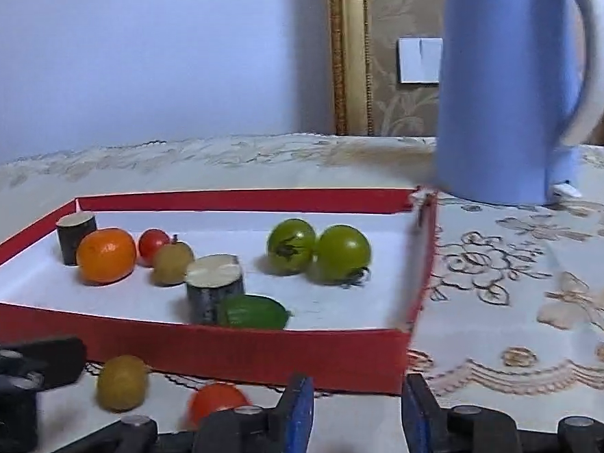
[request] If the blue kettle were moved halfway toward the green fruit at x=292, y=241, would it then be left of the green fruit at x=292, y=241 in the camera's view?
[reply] no
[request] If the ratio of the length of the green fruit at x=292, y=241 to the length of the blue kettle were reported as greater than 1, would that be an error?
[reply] yes
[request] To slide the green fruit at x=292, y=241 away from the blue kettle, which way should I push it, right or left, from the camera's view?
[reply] left
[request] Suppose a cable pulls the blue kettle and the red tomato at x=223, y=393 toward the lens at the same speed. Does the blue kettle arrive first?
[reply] no
